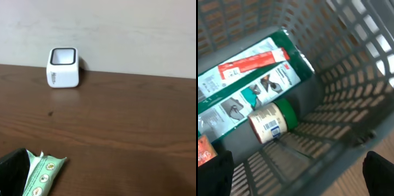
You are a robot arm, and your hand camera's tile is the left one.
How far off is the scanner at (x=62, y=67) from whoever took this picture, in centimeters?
48.1 centimeters
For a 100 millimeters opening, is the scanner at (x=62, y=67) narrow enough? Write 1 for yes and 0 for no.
1
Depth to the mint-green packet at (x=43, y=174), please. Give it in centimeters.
24.0 centimeters
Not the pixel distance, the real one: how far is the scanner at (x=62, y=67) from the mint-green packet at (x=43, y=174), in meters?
0.308 meters
